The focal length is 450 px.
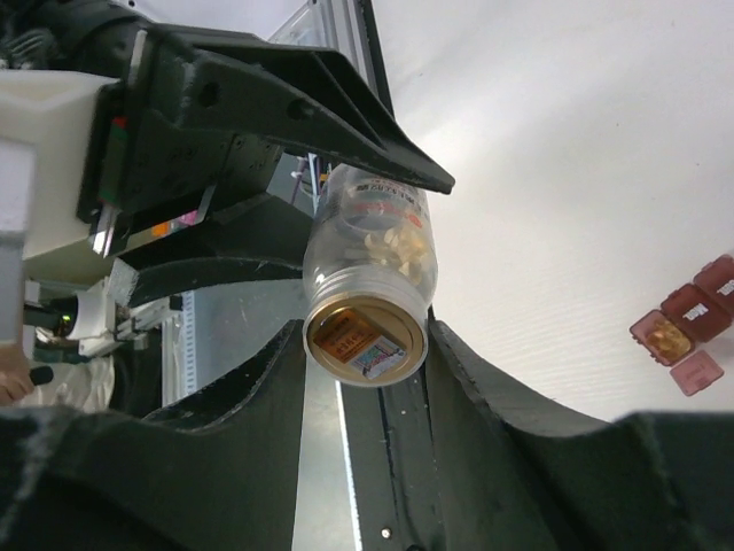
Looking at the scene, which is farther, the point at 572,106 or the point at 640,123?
the point at 572,106

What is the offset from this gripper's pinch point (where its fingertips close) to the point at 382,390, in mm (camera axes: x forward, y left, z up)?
(371, -13, -114)

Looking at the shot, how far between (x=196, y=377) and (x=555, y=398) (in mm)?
614

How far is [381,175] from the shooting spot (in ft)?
0.575

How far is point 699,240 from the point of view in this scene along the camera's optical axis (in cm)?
34.7

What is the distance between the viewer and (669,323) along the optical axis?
33.5cm

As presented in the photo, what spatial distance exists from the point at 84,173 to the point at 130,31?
0.060 m

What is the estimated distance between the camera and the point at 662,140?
0.375m

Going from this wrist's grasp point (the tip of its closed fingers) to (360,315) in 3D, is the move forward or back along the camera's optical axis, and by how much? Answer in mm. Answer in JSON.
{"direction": "back", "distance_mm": 18}

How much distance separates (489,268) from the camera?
1.509 feet

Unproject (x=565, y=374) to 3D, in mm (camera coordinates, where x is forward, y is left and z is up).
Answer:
(396, -172, -85)

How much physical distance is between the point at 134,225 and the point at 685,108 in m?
0.420

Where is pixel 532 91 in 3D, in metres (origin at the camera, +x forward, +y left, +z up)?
(0.459, -0.165, 0.192)

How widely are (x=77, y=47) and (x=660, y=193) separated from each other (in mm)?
405

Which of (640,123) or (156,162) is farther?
(640,123)

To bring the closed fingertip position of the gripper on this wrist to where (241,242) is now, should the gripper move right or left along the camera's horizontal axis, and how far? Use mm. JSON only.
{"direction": "left", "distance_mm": 53}

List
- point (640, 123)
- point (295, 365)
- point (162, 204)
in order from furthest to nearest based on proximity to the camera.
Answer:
point (640, 123) > point (162, 204) > point (295, 365)

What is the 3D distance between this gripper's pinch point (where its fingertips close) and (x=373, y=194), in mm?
53

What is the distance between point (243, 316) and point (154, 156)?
60.3cm

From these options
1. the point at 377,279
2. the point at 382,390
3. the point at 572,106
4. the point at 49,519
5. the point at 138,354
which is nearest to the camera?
the point at 49,519

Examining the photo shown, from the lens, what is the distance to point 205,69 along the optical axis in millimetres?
116

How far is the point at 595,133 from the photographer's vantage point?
41.1 centimetres

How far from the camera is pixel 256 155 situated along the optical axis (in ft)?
0.643

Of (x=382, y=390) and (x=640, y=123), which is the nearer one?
(x=640, y=123)

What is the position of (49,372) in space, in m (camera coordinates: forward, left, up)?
(1.044, 0.759, -0.222)

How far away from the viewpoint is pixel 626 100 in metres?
0.398

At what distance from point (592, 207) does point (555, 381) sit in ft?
0.528
